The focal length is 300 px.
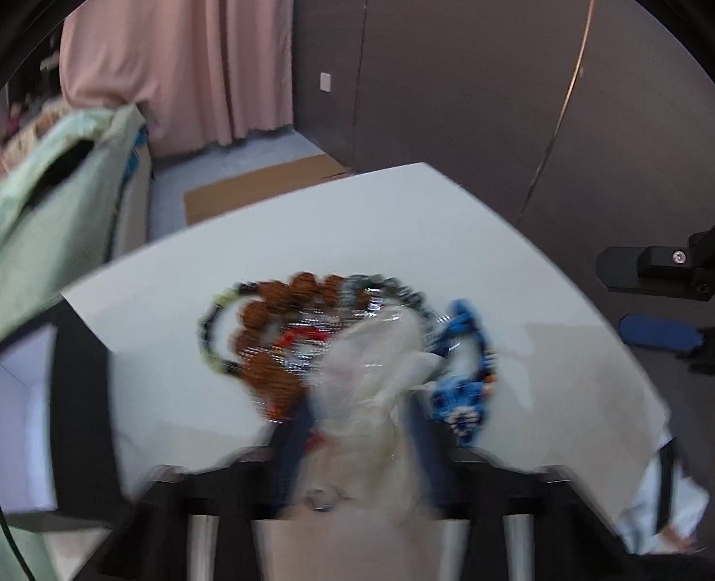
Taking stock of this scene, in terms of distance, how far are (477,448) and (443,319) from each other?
0.260 ft

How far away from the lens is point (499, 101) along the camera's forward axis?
487 mm

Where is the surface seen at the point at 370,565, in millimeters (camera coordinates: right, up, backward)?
(5, -117, -87)

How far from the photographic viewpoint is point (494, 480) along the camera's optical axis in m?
0.063

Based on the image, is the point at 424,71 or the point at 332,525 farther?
the point at 424,71

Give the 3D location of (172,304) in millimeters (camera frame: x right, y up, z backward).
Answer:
(-124, -6, -172)

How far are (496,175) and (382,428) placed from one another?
64.8 centimetres

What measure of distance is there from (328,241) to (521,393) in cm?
16.5

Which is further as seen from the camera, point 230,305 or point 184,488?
point 230,305

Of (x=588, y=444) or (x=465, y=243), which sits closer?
(x=588, y=444)

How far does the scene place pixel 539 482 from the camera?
0.196 ft

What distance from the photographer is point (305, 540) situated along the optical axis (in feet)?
0.307

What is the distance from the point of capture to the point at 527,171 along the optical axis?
1.669 ft

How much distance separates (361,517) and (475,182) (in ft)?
2.340

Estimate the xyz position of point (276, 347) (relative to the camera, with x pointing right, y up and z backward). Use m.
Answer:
(-0.041, -0.029, -0.145)

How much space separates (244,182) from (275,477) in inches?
48.78

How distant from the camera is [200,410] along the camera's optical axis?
0.425 ft

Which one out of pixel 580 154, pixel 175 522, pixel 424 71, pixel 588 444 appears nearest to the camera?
pixel 175 522

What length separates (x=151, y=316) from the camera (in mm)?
164

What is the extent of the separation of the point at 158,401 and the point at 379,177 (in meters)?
0.266

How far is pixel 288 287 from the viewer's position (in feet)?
0.533

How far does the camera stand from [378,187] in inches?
10.61

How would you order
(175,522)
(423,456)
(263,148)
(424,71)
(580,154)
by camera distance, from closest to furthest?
(175,522) → (423,456) → (580,154) → (424,71) → (263,148)
